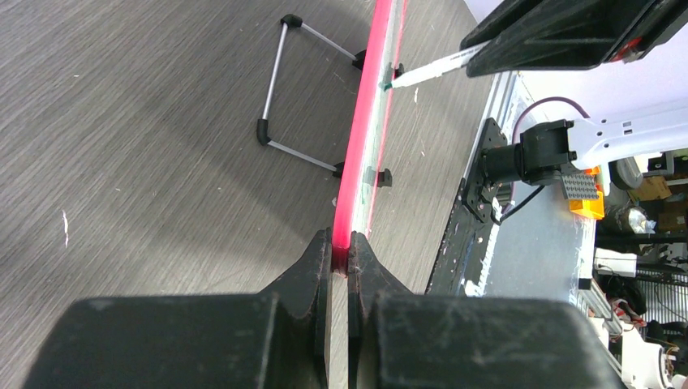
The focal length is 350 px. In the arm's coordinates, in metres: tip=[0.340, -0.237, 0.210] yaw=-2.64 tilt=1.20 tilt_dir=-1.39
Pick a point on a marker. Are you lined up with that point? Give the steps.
Marker: at (454, 61)
Going straight down, the gripper lands at: (201, 255)
Error right in the picture ≈ 0.090 m
Error up in the picture ≈ 0.118 m
Picture right, in the arm's axes = (cos(yaw), sin(yaw)) = (cos(-2.64), sin(-2.64)) = (-0.877, -0.481)
Picture up, in the arm's axes = (-sin(yaw), cos(yaw)) = (0.481, -0.877)
Move = error right × picture right + error up × picture up = 0.090 × (-0.877, -0.481) + 0.118 × (0.481, -0.877) = (-0.022, -0.147) m
Goal = tip + move = (0.340, -0.237) + (-0.022, -0.147) = (0.318, -0.384) m
Length of the move = √((-0.022)² + (-0.147)²) = 0.149 m
Lined up (within 0.02 m)? 0.149 ≥ 0.02, so no
